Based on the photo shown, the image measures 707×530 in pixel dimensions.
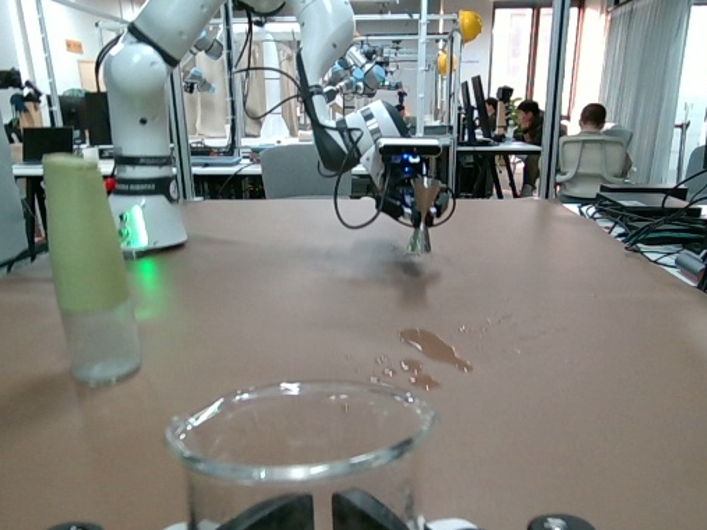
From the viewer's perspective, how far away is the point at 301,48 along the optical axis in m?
0.896

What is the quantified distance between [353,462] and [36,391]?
577 mm

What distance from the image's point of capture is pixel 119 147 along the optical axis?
3.470 ft

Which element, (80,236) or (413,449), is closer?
(413,449)

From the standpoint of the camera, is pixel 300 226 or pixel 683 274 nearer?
pixel 683 274

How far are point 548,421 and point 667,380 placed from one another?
0.172 metres

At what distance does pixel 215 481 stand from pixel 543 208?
1.562m

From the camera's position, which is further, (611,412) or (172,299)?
(172,299)

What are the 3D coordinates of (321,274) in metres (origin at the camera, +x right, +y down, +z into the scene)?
(-0.057, 0.017, 0.969)

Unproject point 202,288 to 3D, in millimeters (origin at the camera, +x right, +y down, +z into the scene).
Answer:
(-248, 39, 896)

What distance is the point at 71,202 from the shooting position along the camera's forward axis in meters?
0.525

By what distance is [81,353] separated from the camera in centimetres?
56.9

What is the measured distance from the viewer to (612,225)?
4.461 ft

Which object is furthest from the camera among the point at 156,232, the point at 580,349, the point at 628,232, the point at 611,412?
the point at 628,232

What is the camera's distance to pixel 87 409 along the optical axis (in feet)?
1.740

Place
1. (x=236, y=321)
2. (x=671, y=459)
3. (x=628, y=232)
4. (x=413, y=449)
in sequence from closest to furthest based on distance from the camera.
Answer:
(x=413, y=449)
(x=671, y=459)
(x=236, y=321)
(x=628, y=232)

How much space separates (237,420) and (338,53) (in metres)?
0.870

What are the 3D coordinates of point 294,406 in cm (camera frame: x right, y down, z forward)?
(-1.5, 3.7, 14.1)

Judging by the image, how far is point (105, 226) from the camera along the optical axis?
0.555 meters

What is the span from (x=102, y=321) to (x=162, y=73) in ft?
2.068

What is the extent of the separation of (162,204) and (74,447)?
71.5cm

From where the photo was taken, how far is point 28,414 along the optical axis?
52.1cm

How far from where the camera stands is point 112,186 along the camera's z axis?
1114 millimetres
